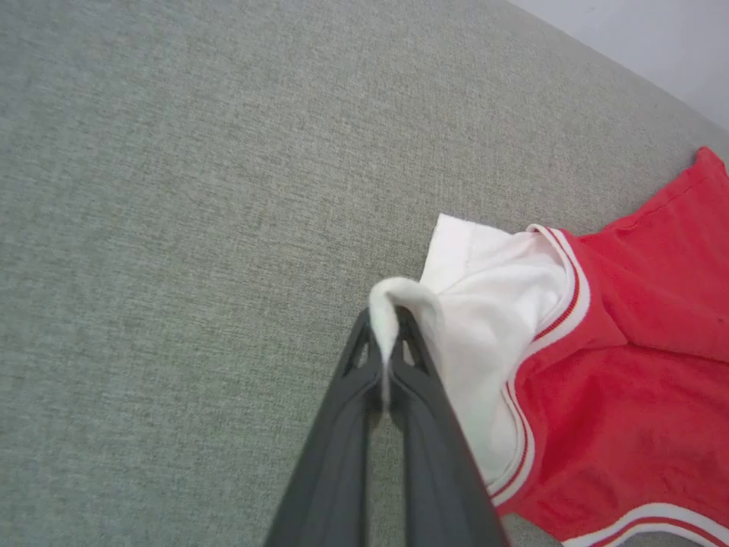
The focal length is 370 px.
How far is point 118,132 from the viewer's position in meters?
0.15

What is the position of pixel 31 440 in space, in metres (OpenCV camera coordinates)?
(-0.104, 0.052, 0.123)

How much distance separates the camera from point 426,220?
0.18m

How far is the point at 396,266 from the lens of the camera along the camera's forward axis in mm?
166

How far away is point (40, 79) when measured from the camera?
154mm

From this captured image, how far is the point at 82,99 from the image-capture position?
15.5 centimetres

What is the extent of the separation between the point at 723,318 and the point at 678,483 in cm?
10.6

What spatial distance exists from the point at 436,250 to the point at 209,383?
0.11 metres

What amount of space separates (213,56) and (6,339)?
0.14 meters

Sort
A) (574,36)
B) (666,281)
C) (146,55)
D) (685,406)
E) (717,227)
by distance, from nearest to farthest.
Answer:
(146,55)
(685,406)
(666,281)
(717,227)
(574,36)

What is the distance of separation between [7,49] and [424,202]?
188mm

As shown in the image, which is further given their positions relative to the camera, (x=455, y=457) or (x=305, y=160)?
(x=305, y=160)

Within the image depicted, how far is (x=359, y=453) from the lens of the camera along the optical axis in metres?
0.06

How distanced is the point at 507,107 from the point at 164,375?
23.1 cm

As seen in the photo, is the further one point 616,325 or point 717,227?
point 717,227

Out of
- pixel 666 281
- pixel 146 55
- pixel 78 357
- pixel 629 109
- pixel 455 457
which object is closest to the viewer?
pixel 455 457

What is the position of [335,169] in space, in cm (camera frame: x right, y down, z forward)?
(-1.3, -4.8, 17.3)

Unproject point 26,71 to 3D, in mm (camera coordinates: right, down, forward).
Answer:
(-137, -82, 154)

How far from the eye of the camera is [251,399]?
0.14 m

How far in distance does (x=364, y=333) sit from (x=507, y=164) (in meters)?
0.16

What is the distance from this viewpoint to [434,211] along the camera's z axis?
7.08 inches

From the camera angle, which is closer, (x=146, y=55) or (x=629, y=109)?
(x=146, y=55)

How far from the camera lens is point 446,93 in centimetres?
21.4
